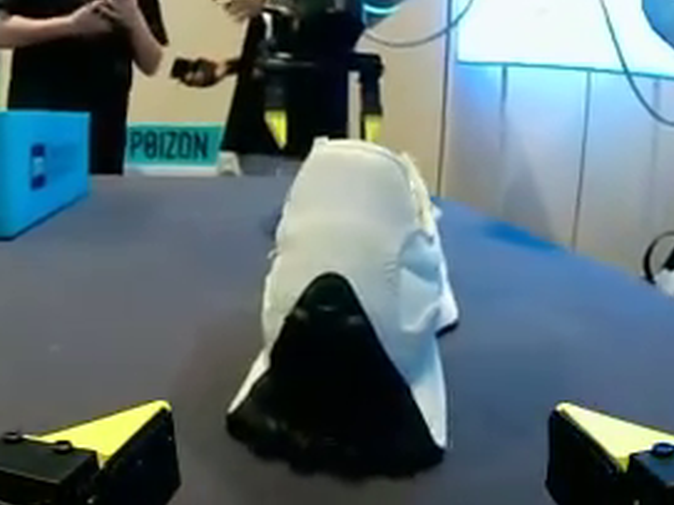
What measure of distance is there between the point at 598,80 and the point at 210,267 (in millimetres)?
2533

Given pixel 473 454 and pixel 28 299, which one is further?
pixel 28 299

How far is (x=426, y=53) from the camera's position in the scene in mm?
2236

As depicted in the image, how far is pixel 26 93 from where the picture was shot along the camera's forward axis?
1.229 meters

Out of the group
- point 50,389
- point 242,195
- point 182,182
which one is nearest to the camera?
point 50,389

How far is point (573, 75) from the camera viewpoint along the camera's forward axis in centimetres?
233.4

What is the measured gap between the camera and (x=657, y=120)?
2322 millimetres

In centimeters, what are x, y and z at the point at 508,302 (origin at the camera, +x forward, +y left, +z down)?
(40.8, -13.8, 4.1)

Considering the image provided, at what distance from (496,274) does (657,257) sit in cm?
268.7

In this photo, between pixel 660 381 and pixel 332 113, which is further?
pixel 332 113

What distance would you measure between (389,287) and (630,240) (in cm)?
296.2

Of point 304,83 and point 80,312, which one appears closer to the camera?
point 80,312

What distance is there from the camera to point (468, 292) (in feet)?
1.416

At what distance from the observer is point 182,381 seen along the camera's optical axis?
26.0cm

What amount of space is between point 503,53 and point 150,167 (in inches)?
57.93

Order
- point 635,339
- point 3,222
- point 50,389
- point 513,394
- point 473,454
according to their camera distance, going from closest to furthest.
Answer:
1. point 473,454
2. point 50,389
3. point 513,394
4. point 635,339
5. point 3,222

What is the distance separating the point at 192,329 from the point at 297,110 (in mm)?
309

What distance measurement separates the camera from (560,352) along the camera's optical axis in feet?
1.016

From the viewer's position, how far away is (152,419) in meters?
0.099

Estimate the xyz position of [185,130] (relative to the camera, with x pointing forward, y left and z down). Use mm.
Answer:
(1884, 574, -450)

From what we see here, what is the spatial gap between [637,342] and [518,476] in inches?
7.45

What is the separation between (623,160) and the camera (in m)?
2.514

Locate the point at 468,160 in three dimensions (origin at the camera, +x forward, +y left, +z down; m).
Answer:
(2.403, -0.621, -0.431)
